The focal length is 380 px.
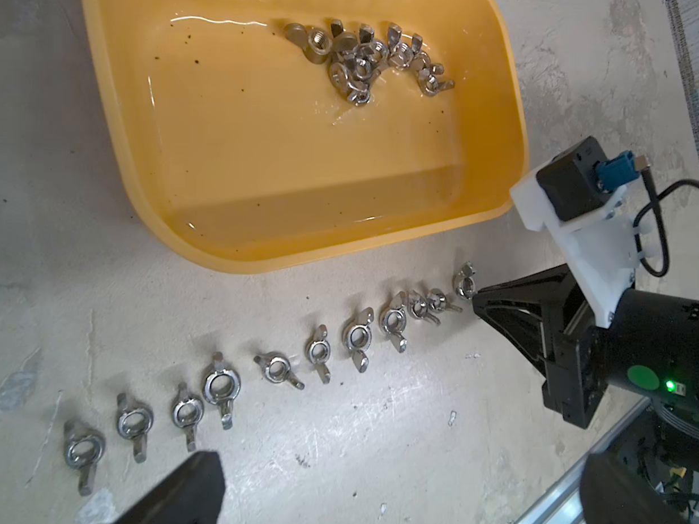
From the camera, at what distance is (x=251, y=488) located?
0.243 m

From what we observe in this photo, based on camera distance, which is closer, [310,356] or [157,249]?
[157,249]

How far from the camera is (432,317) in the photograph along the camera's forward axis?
28.5 cm

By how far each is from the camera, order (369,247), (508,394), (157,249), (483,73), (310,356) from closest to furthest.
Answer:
(369,247) < (157,249) < (310,356) < (483,73) < (508,394)

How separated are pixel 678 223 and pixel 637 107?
6.28 inches

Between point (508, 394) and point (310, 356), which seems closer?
point (310, 356)

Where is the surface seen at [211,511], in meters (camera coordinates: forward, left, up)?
(0.095, 0.031, -0.054)

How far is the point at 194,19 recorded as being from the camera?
0.802ft

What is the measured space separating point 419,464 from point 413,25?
0.313m

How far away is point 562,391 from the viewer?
0.722 feet

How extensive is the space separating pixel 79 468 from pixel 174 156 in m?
0.159

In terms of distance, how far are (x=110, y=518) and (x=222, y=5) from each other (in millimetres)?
275

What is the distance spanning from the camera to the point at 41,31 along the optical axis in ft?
0.731

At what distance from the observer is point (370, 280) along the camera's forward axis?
279 millimetres

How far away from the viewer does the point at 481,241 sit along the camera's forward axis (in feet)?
1.041

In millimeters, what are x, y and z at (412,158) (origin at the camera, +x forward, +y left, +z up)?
(293, -51, 77)

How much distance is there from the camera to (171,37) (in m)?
0.240

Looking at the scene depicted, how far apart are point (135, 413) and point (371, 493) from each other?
15.6 centimetres

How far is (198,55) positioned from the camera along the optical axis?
244 mm

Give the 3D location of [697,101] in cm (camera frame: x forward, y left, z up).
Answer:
(49.2, -52.0, 22.6)

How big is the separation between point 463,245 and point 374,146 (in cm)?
10.6

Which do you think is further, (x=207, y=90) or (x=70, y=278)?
(x=207, y=90)

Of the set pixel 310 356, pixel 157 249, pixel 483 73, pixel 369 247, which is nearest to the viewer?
pixel 369 247
